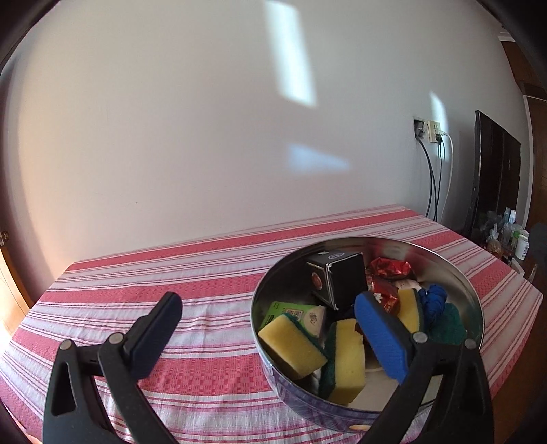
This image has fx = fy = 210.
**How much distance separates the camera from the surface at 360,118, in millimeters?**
Looks like 501 millimeters.

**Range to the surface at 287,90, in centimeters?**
Around 44.5 centimeters.

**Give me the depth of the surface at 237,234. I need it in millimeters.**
The surface at 237,234 sits about 537 millimeters away.

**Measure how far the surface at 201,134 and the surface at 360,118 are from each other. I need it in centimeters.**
About 44.5 centimeters, straight-line.

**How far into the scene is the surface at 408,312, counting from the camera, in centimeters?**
Looks like 17.3 centimeters.

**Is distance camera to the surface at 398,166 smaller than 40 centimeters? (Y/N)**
N.

